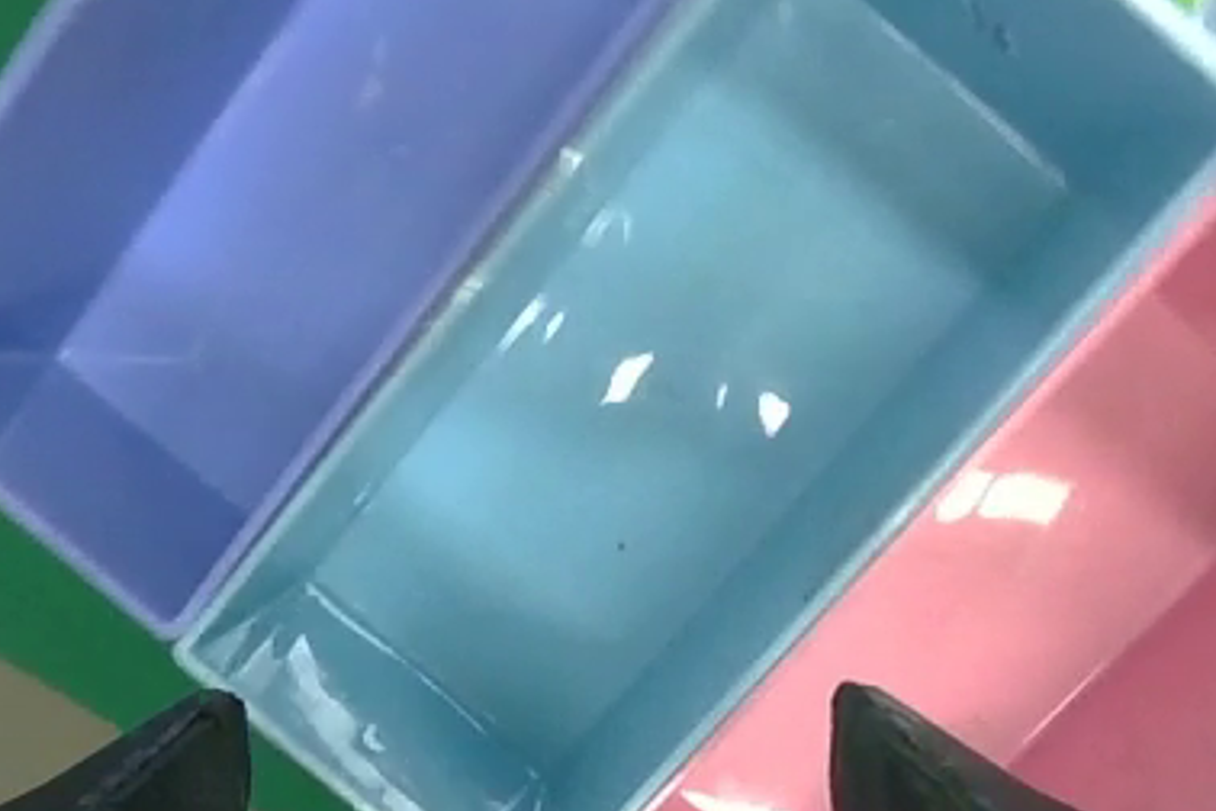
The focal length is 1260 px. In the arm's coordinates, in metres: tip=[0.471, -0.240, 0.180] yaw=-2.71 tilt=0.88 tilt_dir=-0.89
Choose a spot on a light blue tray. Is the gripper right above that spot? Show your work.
Light blue tray: pixel (918, 123)
Going straight down, the gripper lands at: (681, 645)
Gap right in the picture ≈ 0.042 m
Gap up in the picture ≈ 0.099 m
Picture right, in the arm's axes = (cos(yaw), sin(yaw)) = (cos(-2.71), sin(-2.71)) = (-0.908, -0.418)
Picture up, in the arm's axes = (-sin(yaw), cos(yaw)) = (0.418, -0.908)
Move = gap right * picture right + gap up * picture up = 0.042 * (-0.908, -0.418) + 0.099 * (0.418, -0.908) = (0.003, -0.107) m
New position = tip + move = (0.471, -0.240) + (0.003, -0.107) = (0.474, -0.347) m
Length of the move = sqrt(0.003^2 + (-0.107)^2) = 0.107 m
Lined up (within 0.02 m)? 0.107 >= 0.02, so no
